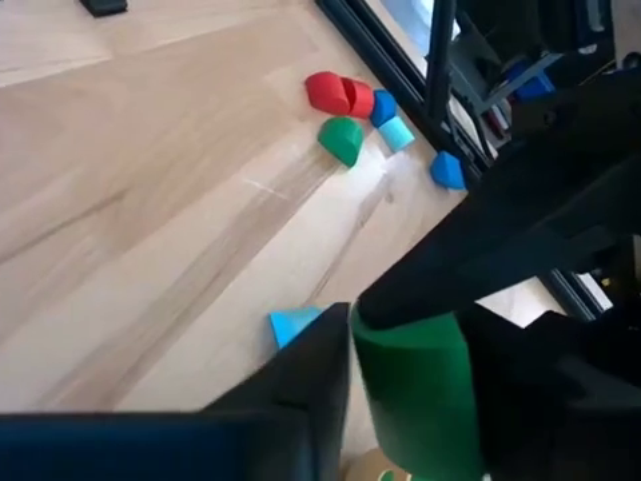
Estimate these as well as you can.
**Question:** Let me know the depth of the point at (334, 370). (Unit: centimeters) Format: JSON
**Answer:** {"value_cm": 7.2}

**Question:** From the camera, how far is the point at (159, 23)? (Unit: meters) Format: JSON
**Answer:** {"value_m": 0.297}

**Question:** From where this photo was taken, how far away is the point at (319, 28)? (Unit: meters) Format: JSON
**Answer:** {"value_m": 0.449}

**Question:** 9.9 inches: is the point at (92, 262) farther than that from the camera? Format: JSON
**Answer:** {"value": false}

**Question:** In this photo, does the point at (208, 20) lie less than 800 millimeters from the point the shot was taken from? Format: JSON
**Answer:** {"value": true}

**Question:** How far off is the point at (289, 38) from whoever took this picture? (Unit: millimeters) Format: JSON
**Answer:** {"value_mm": 400}

